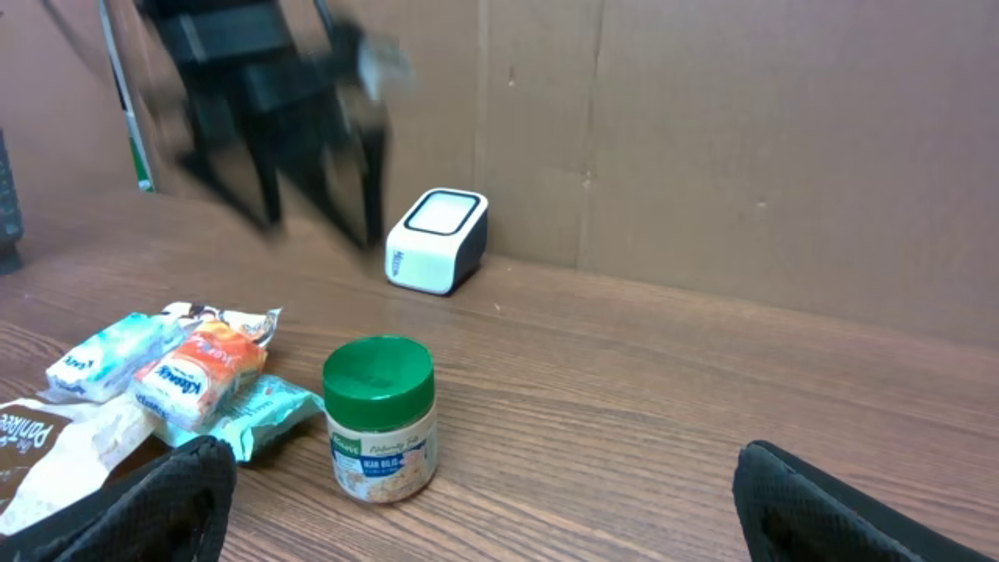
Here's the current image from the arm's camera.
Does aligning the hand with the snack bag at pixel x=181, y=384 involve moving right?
no
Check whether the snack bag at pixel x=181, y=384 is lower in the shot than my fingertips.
no
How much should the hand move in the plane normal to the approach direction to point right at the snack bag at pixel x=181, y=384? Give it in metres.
left 0.20, then down 0.12
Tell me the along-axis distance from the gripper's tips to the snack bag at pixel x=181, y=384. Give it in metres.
0.19
